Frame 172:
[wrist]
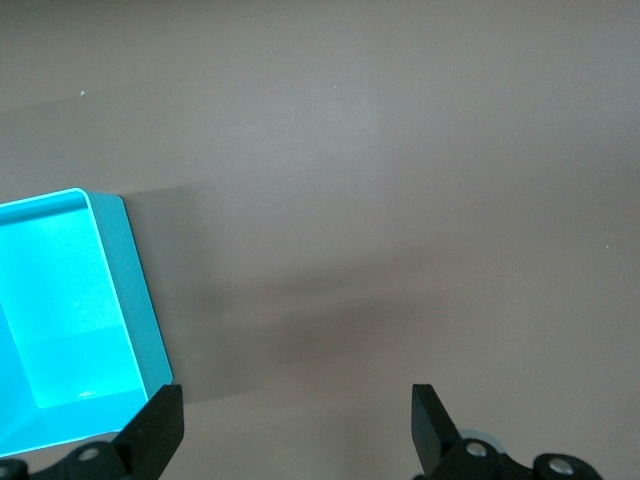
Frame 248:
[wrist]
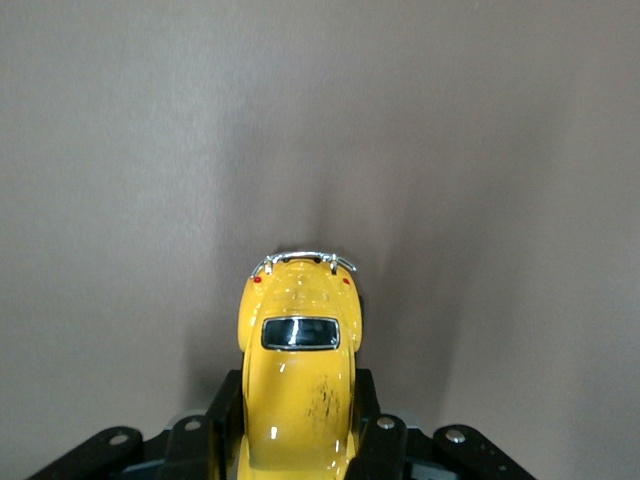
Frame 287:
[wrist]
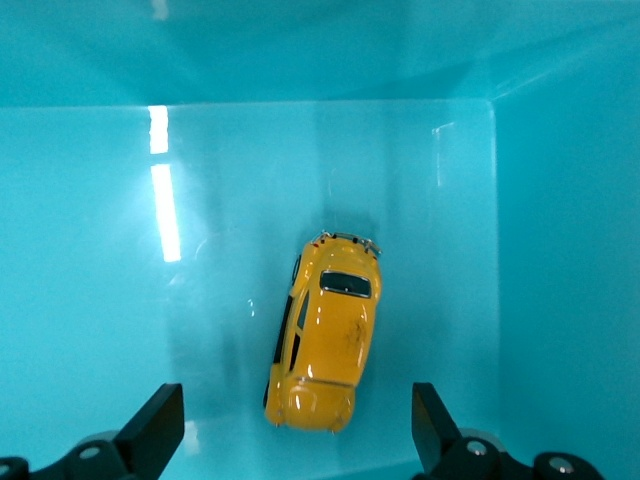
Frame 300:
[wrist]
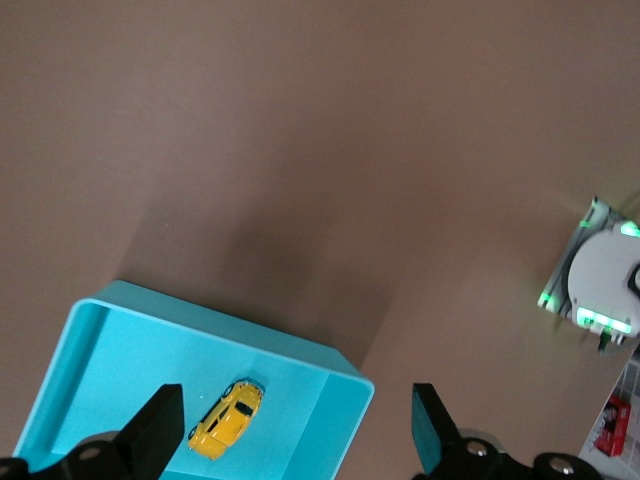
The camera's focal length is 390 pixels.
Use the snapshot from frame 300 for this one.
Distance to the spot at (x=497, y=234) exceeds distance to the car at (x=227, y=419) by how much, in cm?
10.9 cm
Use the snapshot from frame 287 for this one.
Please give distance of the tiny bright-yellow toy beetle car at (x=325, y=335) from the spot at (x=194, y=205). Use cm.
9.2 cm
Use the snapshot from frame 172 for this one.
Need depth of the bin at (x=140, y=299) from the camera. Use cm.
55.2 cm
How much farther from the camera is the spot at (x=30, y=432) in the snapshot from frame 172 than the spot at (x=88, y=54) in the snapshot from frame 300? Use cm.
17.6 cm
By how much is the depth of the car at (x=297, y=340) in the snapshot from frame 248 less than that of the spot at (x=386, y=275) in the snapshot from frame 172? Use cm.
46.1 cm
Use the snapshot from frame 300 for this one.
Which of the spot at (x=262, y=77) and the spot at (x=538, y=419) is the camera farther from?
the spot at (x=538, y=419)
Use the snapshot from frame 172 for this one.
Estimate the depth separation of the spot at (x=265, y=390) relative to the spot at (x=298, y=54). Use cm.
8.2 cm
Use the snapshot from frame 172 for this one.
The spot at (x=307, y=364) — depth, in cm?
60.7 cm
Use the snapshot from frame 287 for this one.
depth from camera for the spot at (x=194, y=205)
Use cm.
19.5 cm
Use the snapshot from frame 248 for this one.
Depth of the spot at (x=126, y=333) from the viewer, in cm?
15.2 cm
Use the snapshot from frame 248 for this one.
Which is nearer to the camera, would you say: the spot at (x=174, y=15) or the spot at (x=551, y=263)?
the spot at (x=174, y=15)
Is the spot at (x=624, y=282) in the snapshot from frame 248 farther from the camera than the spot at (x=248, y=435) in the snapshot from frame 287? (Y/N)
N
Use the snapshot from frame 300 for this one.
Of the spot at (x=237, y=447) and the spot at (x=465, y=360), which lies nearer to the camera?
the spot at (x=237, y=447)
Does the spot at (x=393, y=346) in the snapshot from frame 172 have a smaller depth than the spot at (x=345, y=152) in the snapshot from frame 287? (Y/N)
N
